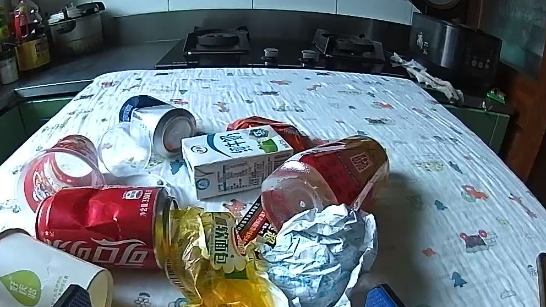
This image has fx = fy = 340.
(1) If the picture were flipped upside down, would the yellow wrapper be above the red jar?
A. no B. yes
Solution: B
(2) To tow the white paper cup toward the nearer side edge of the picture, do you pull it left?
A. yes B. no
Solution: A
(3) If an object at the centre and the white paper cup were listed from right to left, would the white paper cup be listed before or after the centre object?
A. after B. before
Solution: A
